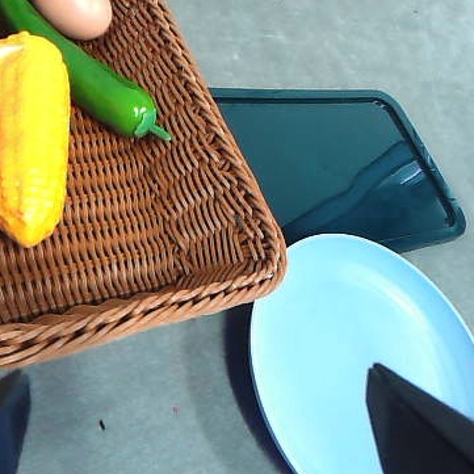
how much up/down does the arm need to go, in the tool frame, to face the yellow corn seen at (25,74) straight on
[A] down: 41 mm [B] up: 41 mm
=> B
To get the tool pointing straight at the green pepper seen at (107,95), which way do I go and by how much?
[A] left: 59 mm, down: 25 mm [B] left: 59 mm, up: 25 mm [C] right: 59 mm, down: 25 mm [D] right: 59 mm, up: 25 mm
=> B
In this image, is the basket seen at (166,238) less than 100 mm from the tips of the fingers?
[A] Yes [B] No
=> B
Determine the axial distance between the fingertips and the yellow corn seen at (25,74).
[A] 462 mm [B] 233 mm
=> B
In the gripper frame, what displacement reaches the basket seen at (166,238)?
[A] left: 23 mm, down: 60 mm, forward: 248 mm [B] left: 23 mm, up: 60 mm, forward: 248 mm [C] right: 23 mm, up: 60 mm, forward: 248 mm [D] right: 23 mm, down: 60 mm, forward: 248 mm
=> A
